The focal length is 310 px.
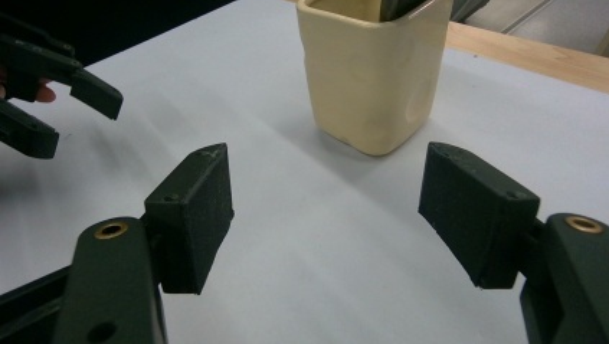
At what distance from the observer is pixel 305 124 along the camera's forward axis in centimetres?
29.3

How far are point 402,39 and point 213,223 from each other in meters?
0.15

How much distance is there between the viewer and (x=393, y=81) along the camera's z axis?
19.6 cm

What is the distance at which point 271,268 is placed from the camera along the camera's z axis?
20.1cm

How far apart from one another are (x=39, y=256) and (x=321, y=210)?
213 millimetres

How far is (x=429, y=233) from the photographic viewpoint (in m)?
0.20

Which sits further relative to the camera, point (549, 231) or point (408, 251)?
point (408, 251)

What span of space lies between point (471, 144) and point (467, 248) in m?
0.19

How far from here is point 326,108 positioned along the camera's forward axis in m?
0.24

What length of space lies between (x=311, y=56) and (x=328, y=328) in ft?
0.57

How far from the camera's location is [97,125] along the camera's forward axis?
1.105ft

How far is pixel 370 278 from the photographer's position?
0.19m

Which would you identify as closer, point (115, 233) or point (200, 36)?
point (115, 233)

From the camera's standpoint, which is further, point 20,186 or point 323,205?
point 20,186

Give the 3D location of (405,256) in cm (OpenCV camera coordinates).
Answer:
(6.3, 5.3, 19.5)

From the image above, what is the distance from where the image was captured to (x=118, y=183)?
27.3 cm

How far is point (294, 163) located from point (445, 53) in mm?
219

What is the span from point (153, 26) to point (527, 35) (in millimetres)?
1730

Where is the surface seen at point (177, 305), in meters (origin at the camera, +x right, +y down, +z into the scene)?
(-0.079, 0.083, 0.194)

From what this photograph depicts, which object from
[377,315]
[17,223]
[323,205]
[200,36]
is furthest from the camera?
[200,36]

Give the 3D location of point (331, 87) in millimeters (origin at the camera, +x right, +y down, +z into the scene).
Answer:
(20, -60, 222)

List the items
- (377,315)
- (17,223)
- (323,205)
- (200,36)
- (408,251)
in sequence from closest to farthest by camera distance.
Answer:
(377,315)
(408,251)
(323,205)
(17,223)
(200,36)

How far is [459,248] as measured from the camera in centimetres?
8.7
